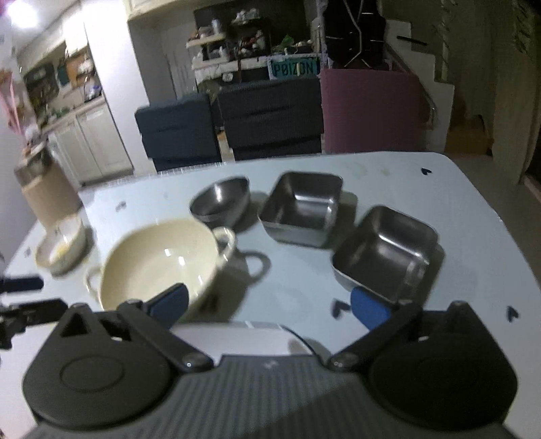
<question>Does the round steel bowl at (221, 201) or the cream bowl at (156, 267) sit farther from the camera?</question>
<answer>round steel bowl</answer>
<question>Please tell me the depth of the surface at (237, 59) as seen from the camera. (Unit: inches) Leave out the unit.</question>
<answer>62.7</answer>
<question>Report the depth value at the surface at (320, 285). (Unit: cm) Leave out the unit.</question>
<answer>30.5</answer>
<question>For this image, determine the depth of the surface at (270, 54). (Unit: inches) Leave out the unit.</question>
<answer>62.9</answer>
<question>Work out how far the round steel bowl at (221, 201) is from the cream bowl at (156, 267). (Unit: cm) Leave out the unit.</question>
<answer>16.4</answer>
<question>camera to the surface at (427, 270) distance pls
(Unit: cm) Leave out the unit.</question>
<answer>28.9</answer>
